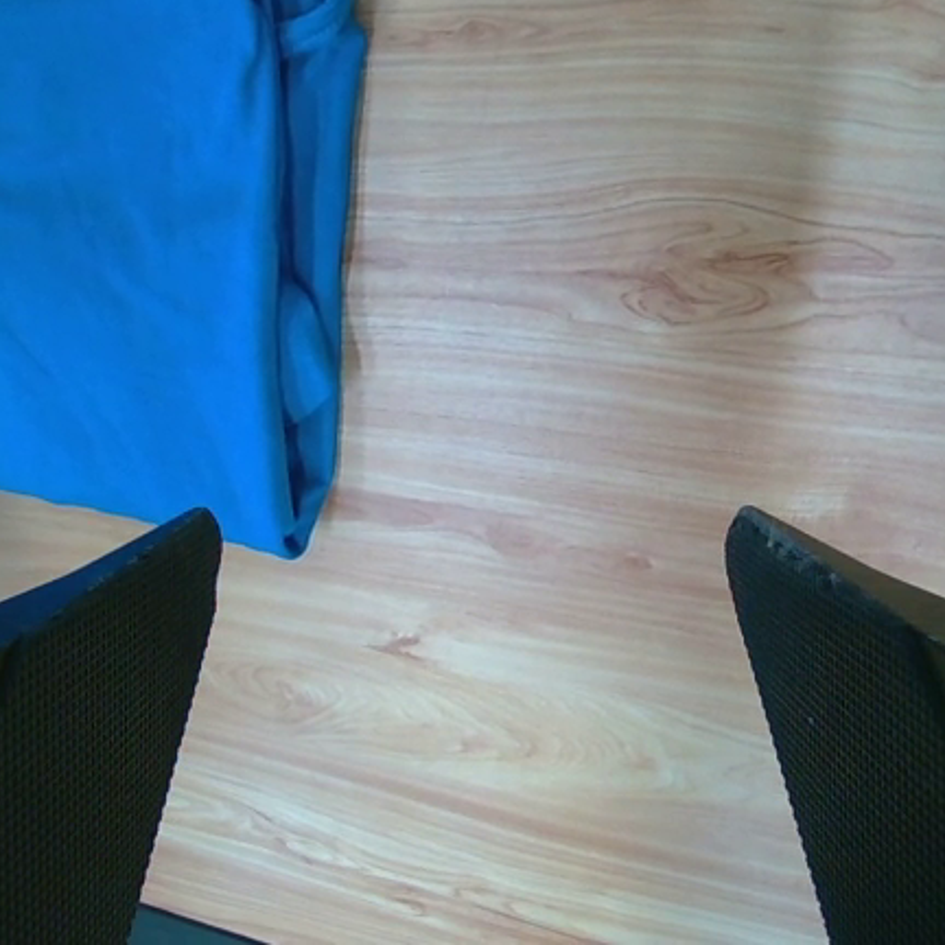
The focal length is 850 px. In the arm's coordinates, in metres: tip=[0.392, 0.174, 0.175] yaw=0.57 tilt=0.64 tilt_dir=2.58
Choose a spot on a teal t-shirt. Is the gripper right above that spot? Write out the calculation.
Teal t-shirt: at (88, 320)
Going straight down, the gripper lands at: (615, 350)
Error right in the picture ≈ -0.191 m
Error up in the picture ≈ 0.006 m
Picture right, in the arm's axes = (cos(yaw), sin(yaw)) = (cos(0.57), sin(0.57)) = (0.842, 0.540)
Picture up, in the arm's axes = (-sin(yaw), cos(yaw)) = (-0.540, 0.842)
Move = error right × picture right + error up × picture up = -0.191 × (0.842, 0.540) + 0.006 × (-0.540, 0.842) = (-0.164, -0.098) m
Target = tip + move = (0.392, 0.174) + (-0.164, -0.098) = (0.228, 0.076) m
Distance to move = √((-0.164)² + (-0.098)²) = 0.191 m
Lined up (within 0.02 m)? 0.191 ≥ 0.02, so no
